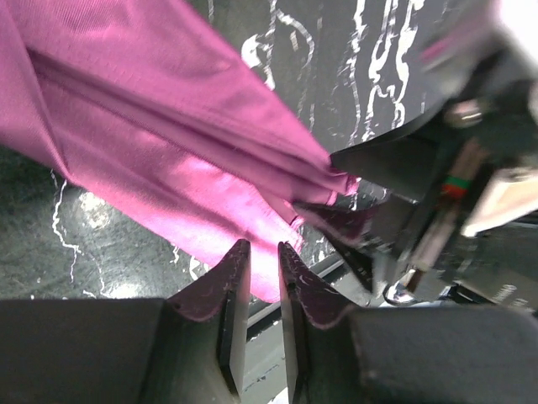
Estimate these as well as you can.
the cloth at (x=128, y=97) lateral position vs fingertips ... 5.9 cm to the left
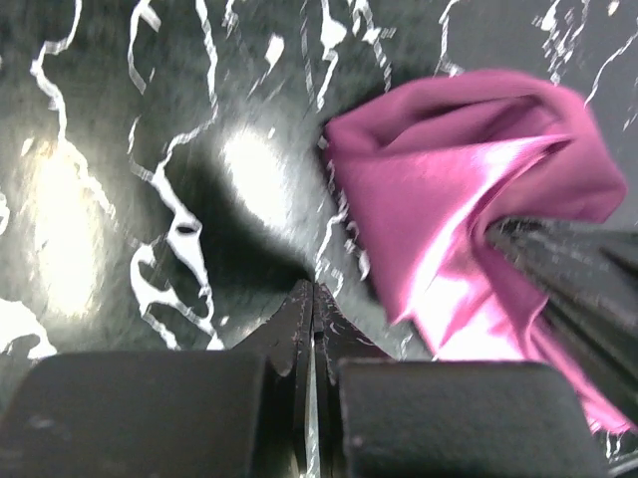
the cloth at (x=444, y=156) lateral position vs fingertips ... 4.1 cm to the right
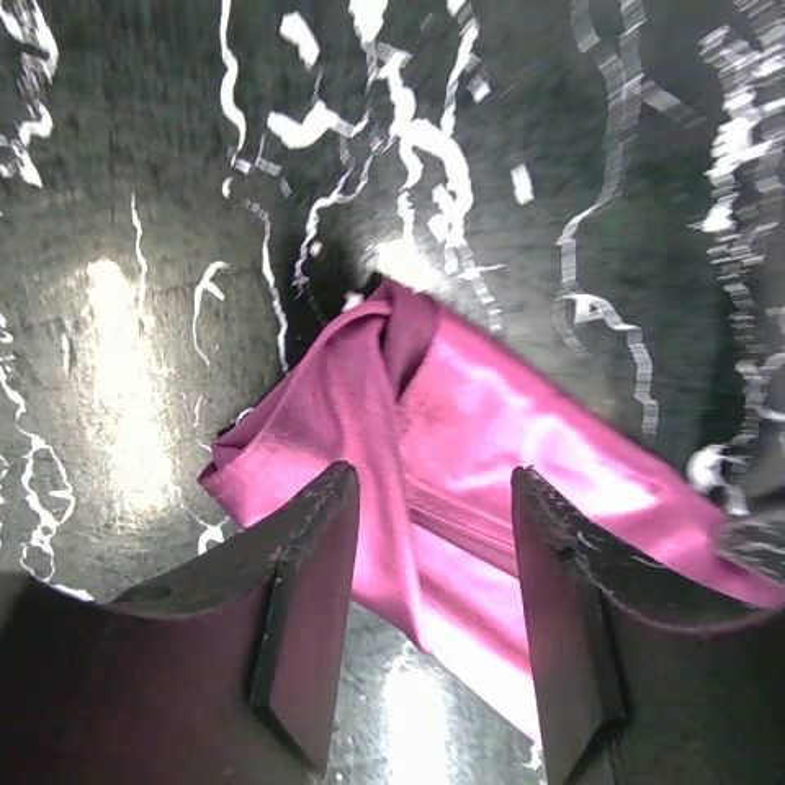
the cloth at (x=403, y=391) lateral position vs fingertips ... 1.1 cm to the left
